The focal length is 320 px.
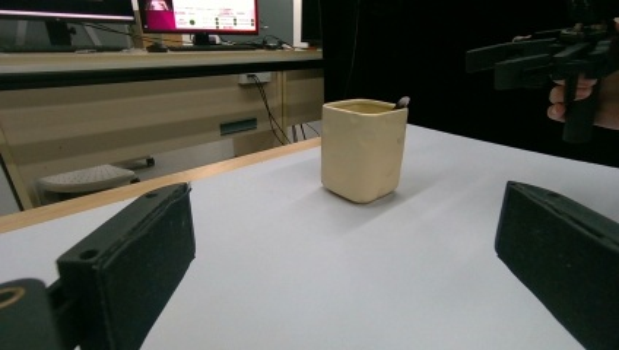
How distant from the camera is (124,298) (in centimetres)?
6.2

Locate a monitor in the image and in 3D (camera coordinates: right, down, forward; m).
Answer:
(199,16), at (-0.574, -0.820, 1.631)

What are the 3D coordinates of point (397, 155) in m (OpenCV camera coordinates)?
(0.104, -0.023, 0.377)

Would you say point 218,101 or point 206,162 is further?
point 206,162

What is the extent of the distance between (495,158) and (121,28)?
1.786m

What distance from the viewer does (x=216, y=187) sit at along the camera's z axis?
42.3 centimetres

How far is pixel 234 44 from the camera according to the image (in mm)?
1718

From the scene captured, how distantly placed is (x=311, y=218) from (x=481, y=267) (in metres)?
0.170

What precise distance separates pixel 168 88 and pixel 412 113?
1.000 m

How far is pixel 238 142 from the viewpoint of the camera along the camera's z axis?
217.3cm

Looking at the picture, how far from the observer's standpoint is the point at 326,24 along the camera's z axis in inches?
54.00

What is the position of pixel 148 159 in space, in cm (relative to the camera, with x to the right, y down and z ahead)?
(-105.8, -9.9, 206.3)

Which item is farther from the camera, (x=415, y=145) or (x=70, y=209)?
(x=415, y=145)

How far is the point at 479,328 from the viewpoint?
215 mm

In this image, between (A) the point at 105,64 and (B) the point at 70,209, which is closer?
(B) the point at 70,209

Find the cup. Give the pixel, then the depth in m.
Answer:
(364, 150), 0.344 m

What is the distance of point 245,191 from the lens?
411 millimetres

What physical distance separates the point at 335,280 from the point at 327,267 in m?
0.017

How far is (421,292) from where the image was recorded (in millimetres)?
248
